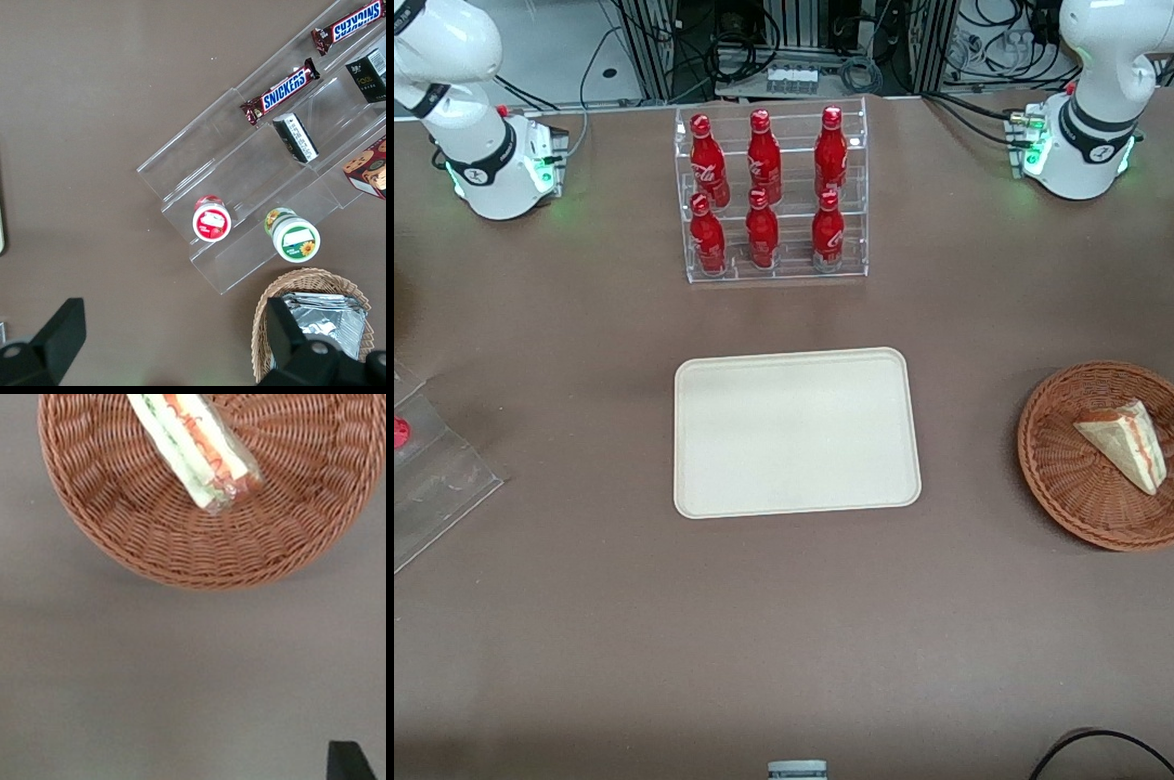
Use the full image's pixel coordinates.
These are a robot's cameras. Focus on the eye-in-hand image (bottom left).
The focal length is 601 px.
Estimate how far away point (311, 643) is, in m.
0.626
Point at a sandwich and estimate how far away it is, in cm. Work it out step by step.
Location: (192, 433)
Endpoints: (159, 453), (215, 409)
Apparent span = √((215 − 159)² + (453 − 409)²) = 71 px
Real span ≈ 5.5 cm
Depth = focal length × real span ÷ apparent span = 601 × 5.5 ÷ 71 = 46.6 cm
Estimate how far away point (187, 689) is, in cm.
64.8
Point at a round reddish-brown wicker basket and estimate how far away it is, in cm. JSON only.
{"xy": [318, 504], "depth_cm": 54.3}
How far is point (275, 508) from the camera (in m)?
0.562
